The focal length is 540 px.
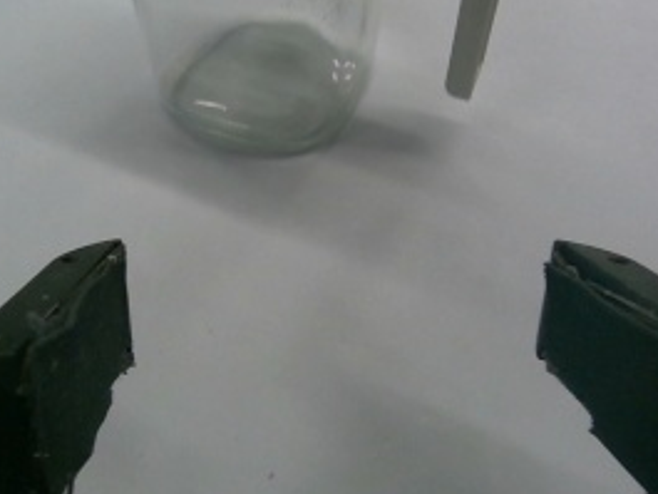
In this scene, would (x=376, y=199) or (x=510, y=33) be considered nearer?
(x=376, y=199)

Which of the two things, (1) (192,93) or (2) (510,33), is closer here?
(1) (192,93)

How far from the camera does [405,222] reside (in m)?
0.174

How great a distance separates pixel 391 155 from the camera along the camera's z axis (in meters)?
0.190

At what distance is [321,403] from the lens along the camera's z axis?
0.464 feet

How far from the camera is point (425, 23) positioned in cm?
23.1

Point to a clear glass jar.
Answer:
[264,58]

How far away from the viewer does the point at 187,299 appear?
155 mm

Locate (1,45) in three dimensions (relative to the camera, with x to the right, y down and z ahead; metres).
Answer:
(-0.138, -0.085, 0.213)

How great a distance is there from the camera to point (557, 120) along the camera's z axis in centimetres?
20.3

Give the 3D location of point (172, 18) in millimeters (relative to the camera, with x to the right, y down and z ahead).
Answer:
(-68, -99, 227)

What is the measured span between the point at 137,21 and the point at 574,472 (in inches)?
8.92

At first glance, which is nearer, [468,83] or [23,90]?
[468,83]

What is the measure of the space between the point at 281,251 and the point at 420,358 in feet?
0.169

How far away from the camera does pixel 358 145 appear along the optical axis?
0.191m

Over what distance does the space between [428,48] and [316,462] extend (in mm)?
167

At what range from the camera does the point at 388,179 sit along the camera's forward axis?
0.183m

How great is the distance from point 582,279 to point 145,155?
14.6cm
